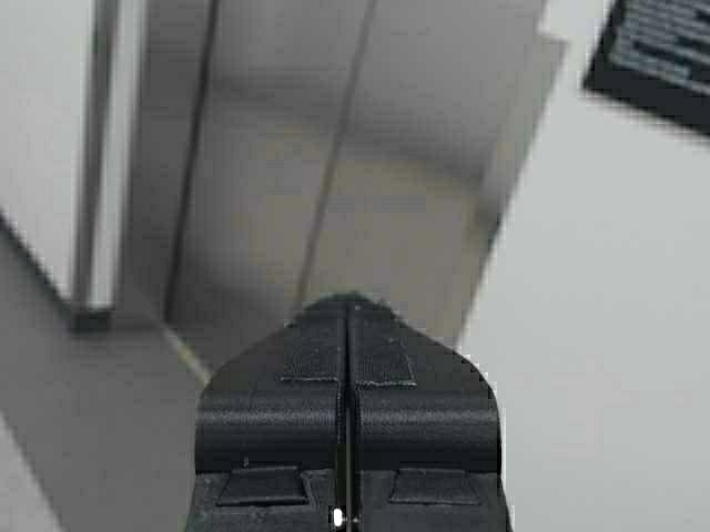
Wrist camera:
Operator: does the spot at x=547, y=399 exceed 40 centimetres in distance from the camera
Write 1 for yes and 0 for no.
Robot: 1
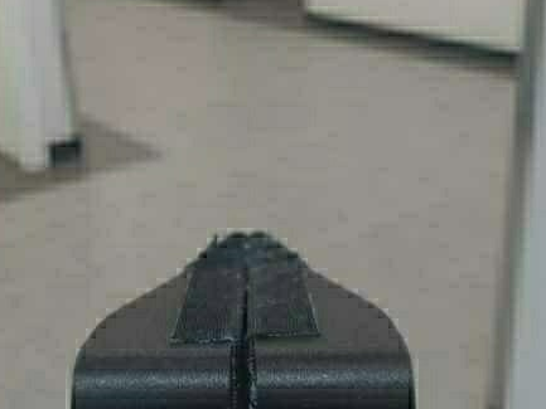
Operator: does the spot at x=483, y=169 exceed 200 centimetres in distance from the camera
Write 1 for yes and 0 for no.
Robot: 1
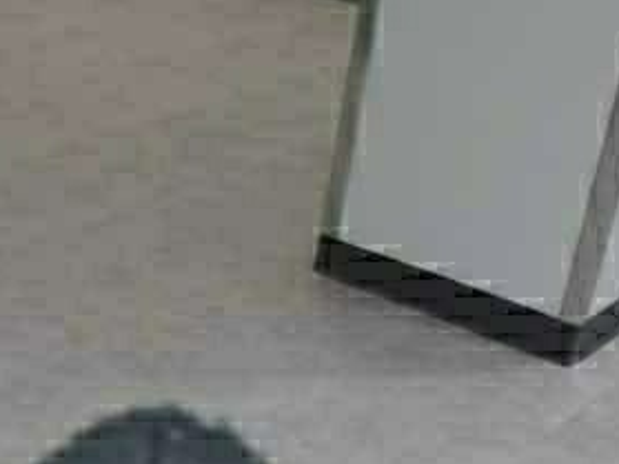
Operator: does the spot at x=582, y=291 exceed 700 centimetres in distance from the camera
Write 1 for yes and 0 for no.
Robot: 0
